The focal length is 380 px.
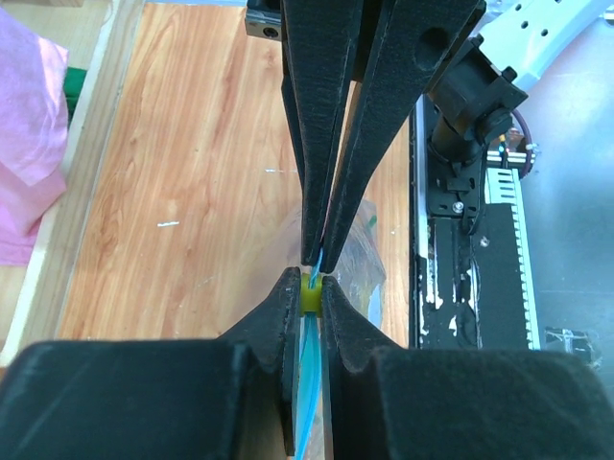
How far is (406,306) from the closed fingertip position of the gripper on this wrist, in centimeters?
29.8

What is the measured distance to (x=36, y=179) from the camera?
0.290 metres

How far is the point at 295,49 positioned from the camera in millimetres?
93

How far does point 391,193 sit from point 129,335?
1.146ft

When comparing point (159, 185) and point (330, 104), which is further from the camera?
point (159, 185)

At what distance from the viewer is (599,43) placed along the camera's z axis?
0.550 meters

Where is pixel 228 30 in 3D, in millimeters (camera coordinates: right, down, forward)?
(-129, -312, 571)

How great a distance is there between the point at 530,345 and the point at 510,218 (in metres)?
0.149

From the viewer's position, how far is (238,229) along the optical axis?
456 millimetres

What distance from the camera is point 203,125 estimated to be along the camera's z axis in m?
0.510

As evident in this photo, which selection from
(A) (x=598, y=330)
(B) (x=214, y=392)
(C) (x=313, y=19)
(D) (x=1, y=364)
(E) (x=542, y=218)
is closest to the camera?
(B) (x=214, y=392)

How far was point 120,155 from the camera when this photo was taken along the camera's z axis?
494mm

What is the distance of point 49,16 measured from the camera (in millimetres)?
578

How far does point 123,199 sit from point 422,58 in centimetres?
46.4

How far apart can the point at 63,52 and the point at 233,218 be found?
0.231 metres

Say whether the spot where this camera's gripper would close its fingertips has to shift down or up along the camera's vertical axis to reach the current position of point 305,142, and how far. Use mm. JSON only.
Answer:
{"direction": "up", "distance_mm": 45}

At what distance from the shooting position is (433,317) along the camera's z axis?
16.36 inches

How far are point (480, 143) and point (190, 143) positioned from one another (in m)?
0.357

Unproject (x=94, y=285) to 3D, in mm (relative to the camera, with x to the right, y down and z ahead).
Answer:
(-255, 60, 433)

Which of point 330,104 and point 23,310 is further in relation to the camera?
point 23,310

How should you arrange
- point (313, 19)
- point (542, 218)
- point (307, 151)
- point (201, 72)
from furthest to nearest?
point (201, 72)
point (542, 218)
point (307, 151)
point (313, 19)

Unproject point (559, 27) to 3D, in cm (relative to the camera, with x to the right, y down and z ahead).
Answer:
(20.8, -17.4, 31.2)

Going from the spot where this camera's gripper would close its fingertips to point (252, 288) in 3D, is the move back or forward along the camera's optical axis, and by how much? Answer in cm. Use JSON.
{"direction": "forward", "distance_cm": 28.1}

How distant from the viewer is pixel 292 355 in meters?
0.073

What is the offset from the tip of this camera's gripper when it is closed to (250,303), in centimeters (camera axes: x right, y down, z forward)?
(-6.9, 6.1, 27.5)

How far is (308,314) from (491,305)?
1.156 feet

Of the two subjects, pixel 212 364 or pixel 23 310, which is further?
pixel 23 310
